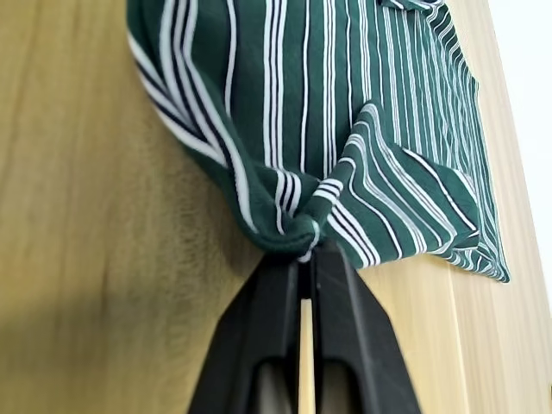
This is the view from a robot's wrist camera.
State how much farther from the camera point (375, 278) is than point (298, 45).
20 millimeters
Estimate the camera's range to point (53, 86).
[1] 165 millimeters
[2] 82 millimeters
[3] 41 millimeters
2
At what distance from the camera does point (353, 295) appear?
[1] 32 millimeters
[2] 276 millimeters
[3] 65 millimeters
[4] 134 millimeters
3
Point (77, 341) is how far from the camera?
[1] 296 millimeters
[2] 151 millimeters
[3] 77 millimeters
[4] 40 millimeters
3
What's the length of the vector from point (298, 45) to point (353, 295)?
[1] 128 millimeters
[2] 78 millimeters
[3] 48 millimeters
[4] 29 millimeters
1
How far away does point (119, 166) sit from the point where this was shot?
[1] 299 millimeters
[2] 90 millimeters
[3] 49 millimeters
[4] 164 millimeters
2
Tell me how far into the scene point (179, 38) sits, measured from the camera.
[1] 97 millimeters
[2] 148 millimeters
1
